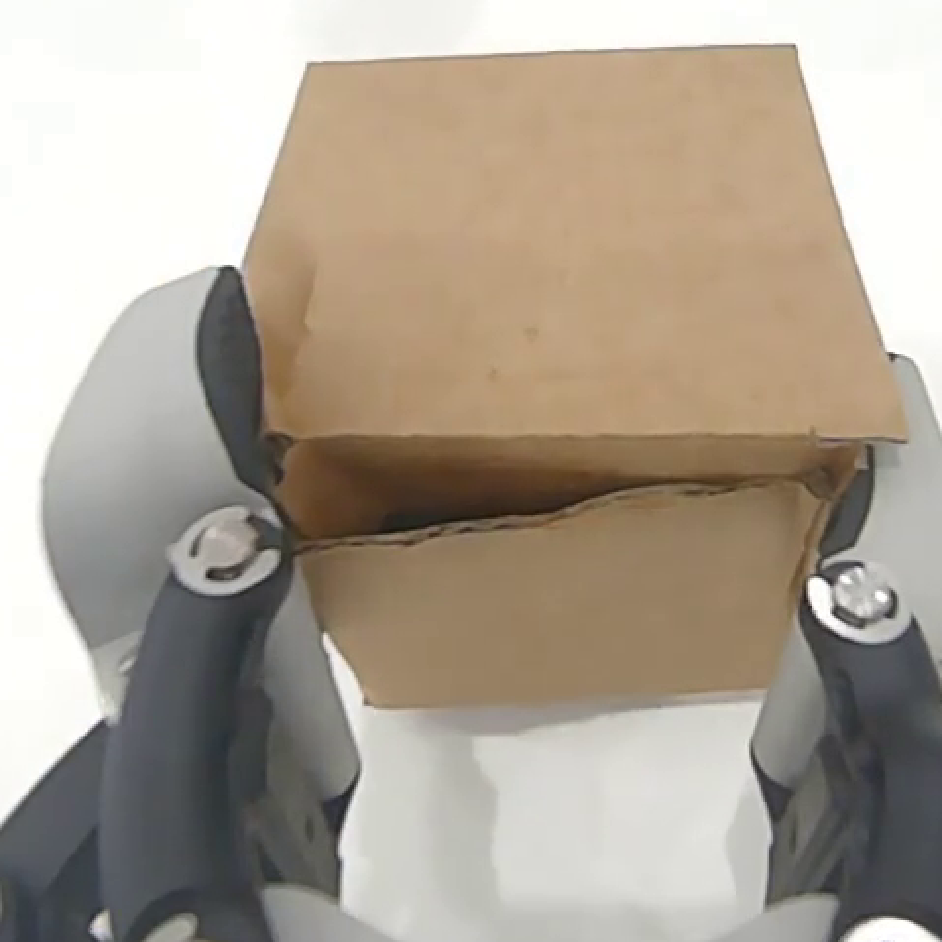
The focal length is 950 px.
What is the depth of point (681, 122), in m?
0.139
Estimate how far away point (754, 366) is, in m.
0.110
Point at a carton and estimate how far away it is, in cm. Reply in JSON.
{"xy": [559, 258], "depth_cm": 12.4}
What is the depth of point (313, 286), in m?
0.122
